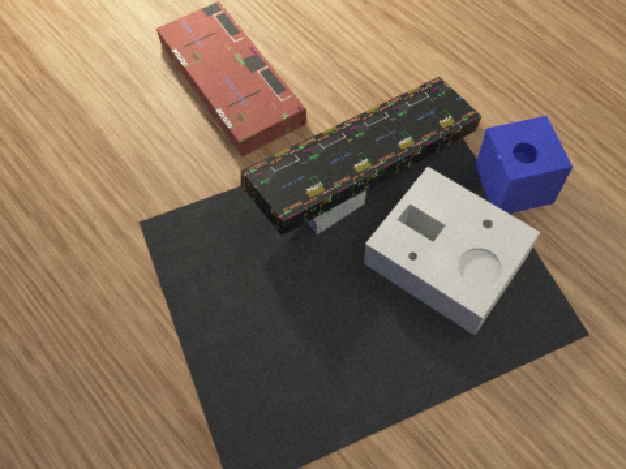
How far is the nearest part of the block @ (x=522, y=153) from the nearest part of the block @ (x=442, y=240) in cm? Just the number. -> 1.6
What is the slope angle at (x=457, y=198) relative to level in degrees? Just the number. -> 0
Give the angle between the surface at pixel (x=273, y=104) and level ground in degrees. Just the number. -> 0
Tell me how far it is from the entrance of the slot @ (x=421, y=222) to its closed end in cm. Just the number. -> 3.4
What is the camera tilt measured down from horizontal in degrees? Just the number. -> 61
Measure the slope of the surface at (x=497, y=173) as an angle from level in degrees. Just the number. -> 90
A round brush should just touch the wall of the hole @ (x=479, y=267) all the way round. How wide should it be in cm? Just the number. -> 4.0
